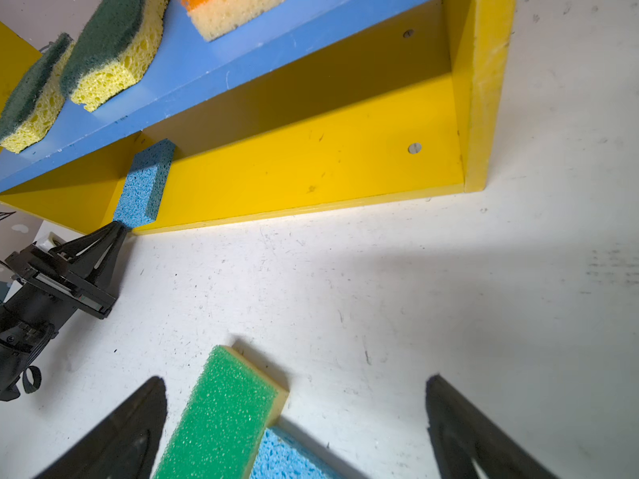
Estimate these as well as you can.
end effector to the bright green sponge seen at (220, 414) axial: 0.061 m
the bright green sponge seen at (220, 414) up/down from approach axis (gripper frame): 0.114 m down
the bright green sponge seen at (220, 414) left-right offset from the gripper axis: 0.054 m left
